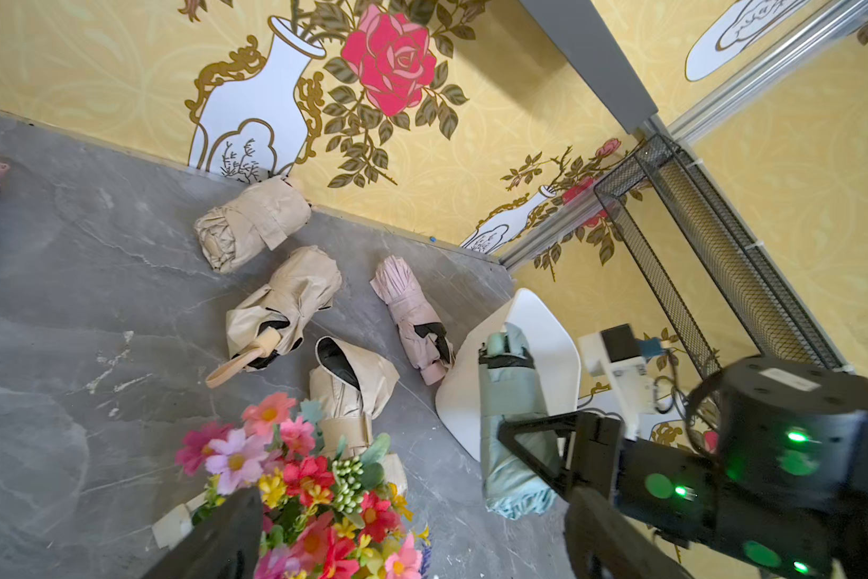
Prompt: how much do we shift the wrist sideways to center the fingers on the cream fabric umbrella at <267, 320>
I need it in centimetres. Just the number. Positive means right.
Response: -14.8

Prompt: Please report the distance between the lens and the cream fabric umbrella at <267, 320>. I need it in centimetres. Just the number.
Response: 37.0

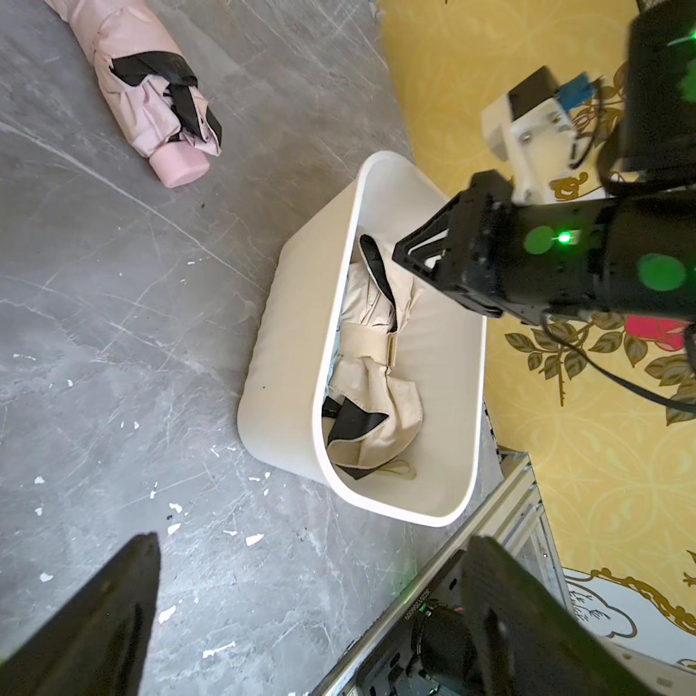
Prompt: how much do we shift the wrist sideways to center the fingers on the umbrella at <147, 78>
I need it in centimetres. Just the number. Positive means right.
Response: -11.7

Prompt: Please report the distance between the lens and the umbrella at <147, 78>. I need it in centimetres. Just the number.
Response: 28.5

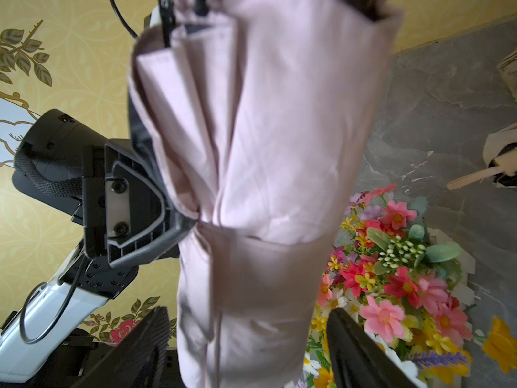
Prompt: Please report the distance between the lens and the pink umbrella at <257, 100>. I need it in centimetres. Just the number.
Response: 4.9

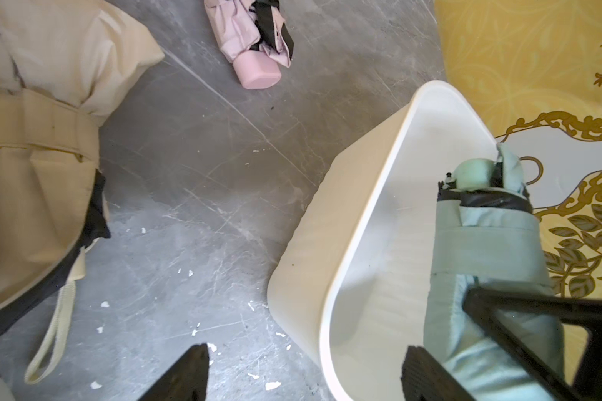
Prompt: Please report the distance between the lens and the umbrella at <248, 22>. I need it in centimetres. Just the number.
Response: 23.8

